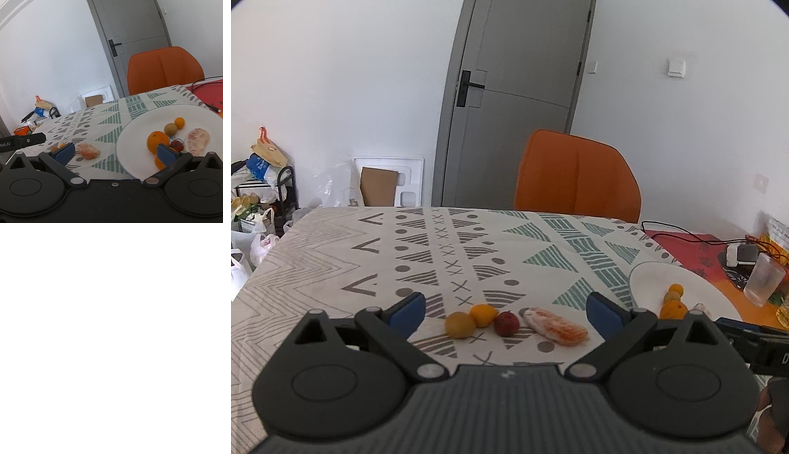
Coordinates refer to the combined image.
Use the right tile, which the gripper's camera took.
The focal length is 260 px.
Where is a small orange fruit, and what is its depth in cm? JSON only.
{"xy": [484, 315], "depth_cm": 23.9}
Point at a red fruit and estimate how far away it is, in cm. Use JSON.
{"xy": [505, 323], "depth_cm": 23.4}
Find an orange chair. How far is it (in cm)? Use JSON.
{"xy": [576, 178], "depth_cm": 81.9}
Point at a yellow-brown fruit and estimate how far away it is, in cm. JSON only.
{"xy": [459, 325], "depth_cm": 22.0}
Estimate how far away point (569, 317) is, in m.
0.27
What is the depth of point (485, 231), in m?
0.42
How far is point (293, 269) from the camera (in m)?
0.24
